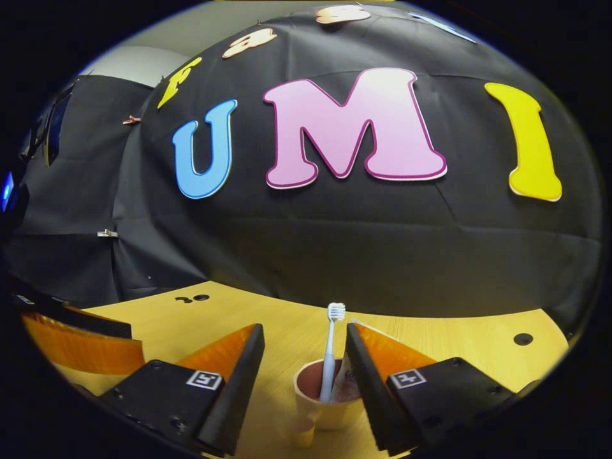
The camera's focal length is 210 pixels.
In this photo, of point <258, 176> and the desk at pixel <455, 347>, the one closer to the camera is the desk at pixel <455, 347>.
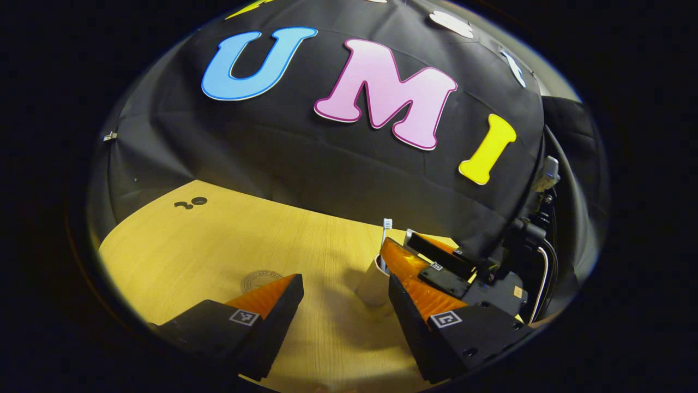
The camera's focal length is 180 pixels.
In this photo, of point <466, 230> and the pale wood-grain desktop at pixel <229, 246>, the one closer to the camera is the pale wood-grain desktop at pixel <229, 246>.
